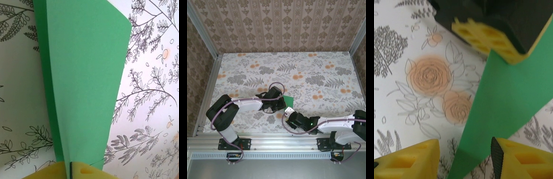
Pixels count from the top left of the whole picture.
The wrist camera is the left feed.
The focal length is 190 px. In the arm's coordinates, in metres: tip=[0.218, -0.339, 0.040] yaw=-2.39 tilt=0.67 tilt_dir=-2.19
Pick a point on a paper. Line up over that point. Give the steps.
Paper: at (84, 69)
Where the gripper would land: (43, 148)
Error right in the picture ≈ 0.027 m
Error up in the picture ≈ 0.046 m
Picture right, in the arm's axes = (cos(yaw), sin(yaw)) = (cos(-2.39), sin(-2.39)) = (-0.731, -0.683)
Picture up, in the arm's axes = (-sin(yaw), cos(yaw)) = (0.683, -0.731)
Move = error right · picture right + error up · picture up = 0.027 · (-0.731, -0.683) + 0.046 · (0.683, -0.731) = (0.012, -0.052) m
Goal = tip + move = (0.218, -0.339) + (0.012, -0.052) = (0.230, -0.391) m
Length of the move = √(0.012² + (-0.052)²) = 0.053 m
Lined up to begin with (within 0.02 m)? 0.053 ≥ 0.02, so no
